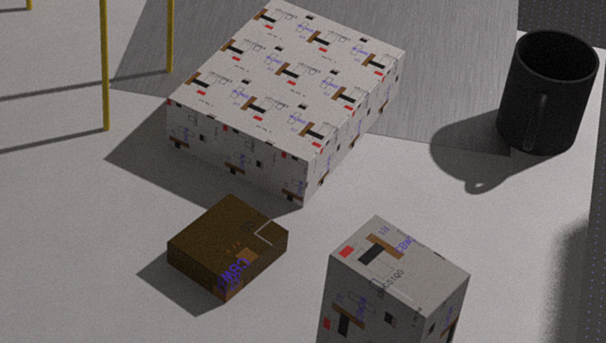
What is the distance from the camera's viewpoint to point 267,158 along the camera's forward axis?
120.8cm

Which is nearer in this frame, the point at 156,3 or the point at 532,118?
the point at 532,118

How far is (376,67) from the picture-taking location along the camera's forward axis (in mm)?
1294

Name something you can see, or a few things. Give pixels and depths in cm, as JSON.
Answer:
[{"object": "box", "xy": [284, 99], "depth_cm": 124.4}]

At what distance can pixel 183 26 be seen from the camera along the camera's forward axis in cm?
141.6

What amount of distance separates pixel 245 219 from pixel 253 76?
0.569 feet

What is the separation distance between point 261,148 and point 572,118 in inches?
13.04

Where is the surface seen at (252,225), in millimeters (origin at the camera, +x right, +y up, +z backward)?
(-47, -51, -1161)

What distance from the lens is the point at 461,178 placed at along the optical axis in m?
1.276

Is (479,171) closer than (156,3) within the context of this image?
Yes

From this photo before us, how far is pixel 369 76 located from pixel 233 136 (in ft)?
0.547

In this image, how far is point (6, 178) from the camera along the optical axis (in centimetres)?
121.8

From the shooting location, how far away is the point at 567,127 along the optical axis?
4.229 ft

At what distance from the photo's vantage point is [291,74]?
1273 mm

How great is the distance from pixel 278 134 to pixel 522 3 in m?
1.850

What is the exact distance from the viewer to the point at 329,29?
4.377 ft

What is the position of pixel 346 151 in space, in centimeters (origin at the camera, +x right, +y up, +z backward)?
(4.5, 2.1, -127.6)

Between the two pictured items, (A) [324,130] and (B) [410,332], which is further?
(A) [324,130]
